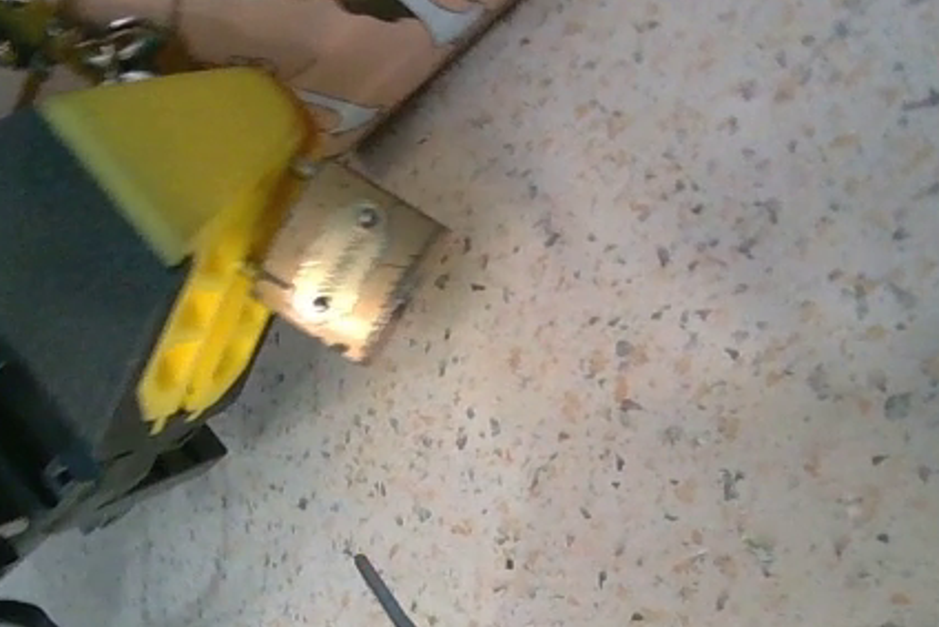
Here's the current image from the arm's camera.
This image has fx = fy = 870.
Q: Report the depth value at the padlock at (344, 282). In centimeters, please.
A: 15.3cm
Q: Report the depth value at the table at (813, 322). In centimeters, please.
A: 11.7cm
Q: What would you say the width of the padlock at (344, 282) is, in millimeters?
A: 26mm
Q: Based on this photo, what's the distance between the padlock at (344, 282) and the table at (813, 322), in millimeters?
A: 78mm
